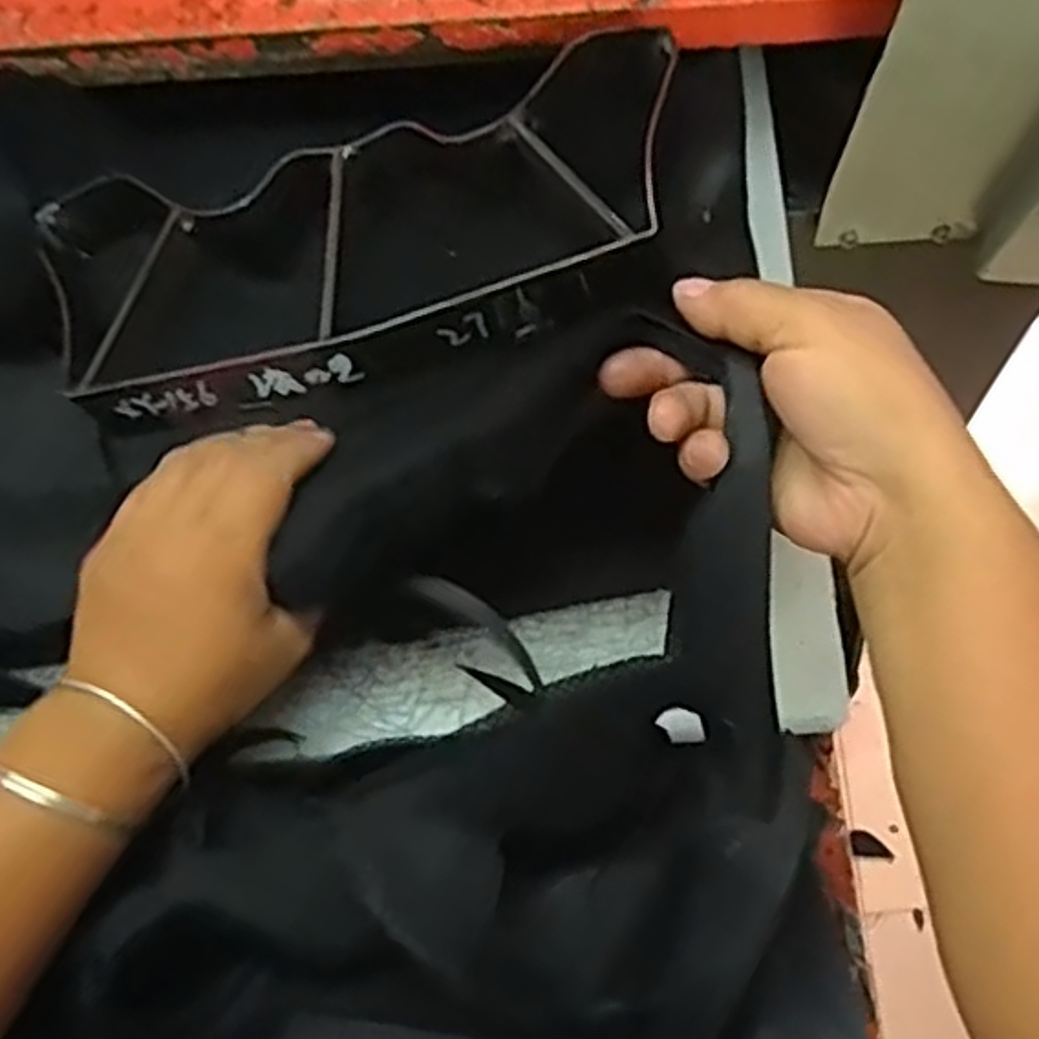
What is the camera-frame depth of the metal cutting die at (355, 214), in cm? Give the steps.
Edge pixels: (62, 331), (655, 157)
Actual size across the view ≈ 26.2 cm
Size in the image = √((655 - 62)² + (331 - 157)²) = 618 px
Focal length ≈ 1030 px
Distance = focal length × actual size / size in the image = 1030 × 26.2 / 618 = 43.7 cm
